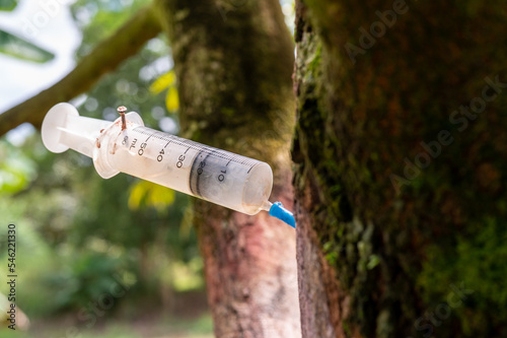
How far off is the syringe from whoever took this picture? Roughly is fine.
44 centimetres
